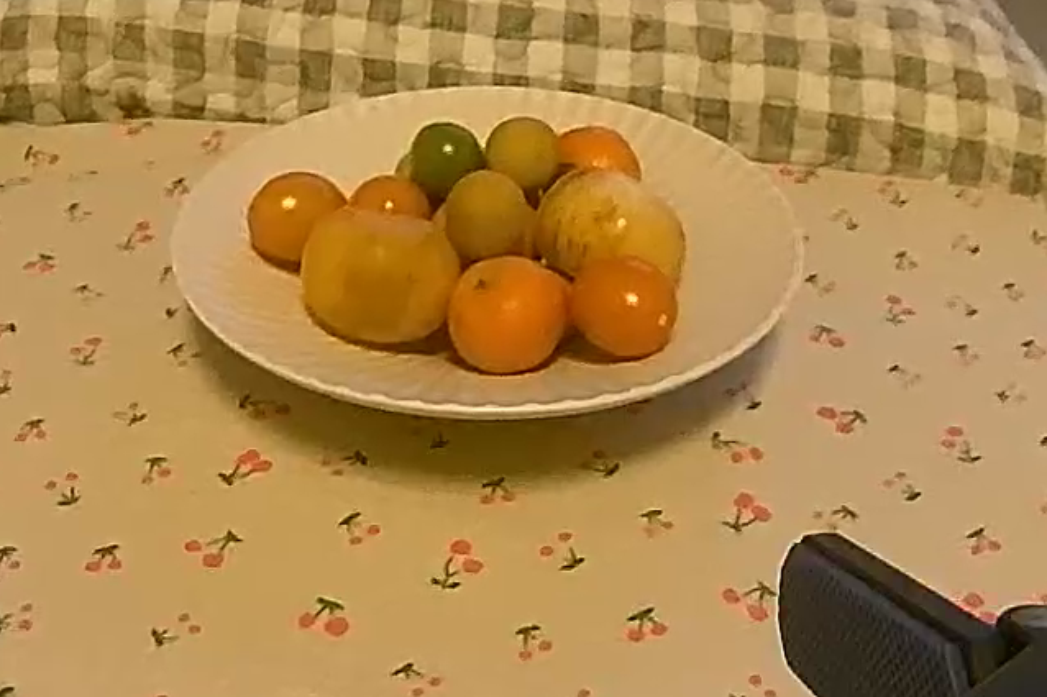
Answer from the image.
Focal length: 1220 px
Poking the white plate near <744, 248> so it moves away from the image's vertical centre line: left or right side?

left

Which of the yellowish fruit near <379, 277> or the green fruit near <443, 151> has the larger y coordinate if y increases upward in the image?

the green fruit

